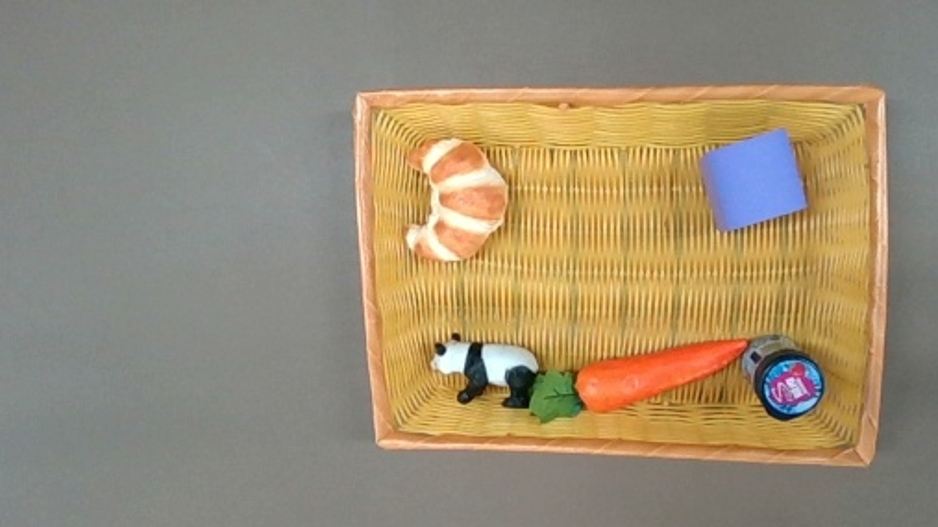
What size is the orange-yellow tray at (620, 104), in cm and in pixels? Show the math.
True size ≈ 39.9 cm
Edges: (361, 276), (887, 276)
Apparent size = 887 − 361 = 526 px
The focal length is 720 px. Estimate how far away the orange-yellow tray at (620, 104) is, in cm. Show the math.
Distance = focal length × true size ÷ apparent size = 720 × 39.9 ÷ 526 = 54.6 cm
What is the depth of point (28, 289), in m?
0.671
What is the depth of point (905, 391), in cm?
59.9
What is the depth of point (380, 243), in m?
0.578
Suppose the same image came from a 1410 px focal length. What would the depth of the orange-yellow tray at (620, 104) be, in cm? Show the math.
Distance = focal length × true size ÷ apparent size = 1410 × 39.9 ÷ 526 = 107.0 cm
